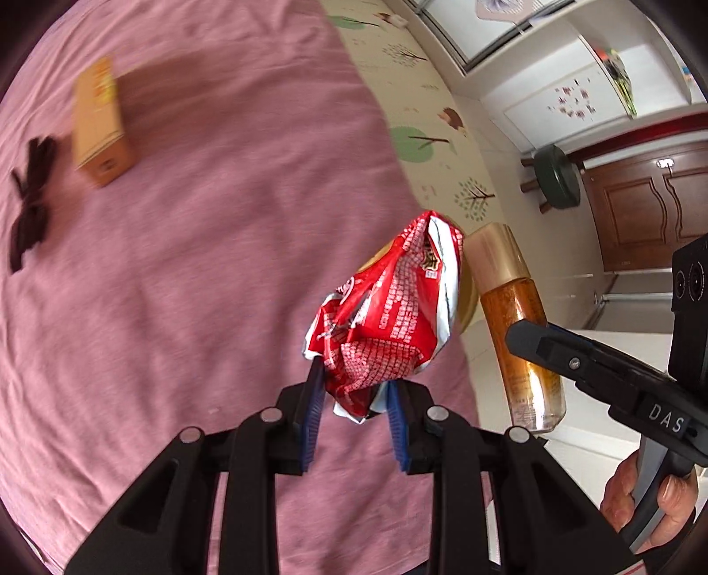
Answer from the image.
Give me the range from the camera to the stool near 556,177. Give it in centimetres. Tell me briefly. Estimated at 88.6 centimeters.
Give me the range from the camera to the pink bed near 199,266. Give it in centimetres. Tell me briefly. Estimated at 14.1 centimeters.
Give me the range from the camera to the point at 483,465. Give it in centimetres. Tell me briefly. Estimated at 6.1 centimeters.
Give me the range from the camera to the crumpled red snack wrapper near 390,327. Give it in centimetres. Tell me briefly. Estimated at 9.1 centimeters.
Give me the range from the camera to the point at 123,264. Give it in centimetres. Tell me briefly. Estimated at 12.1 centimeters.
Give me the range from the camera to the point at 311,442. Give it in centimetres. Tell me briefly. Estimated at 7.6 centimeters.
In this image, which is closer: the point at 486,290 or the point at 435,112? Tell me briefly. the point at 486,290
The point at 228,106 is how far from the camera, in centimetres? Tell me briefly. It's 14.7 centimeters away.
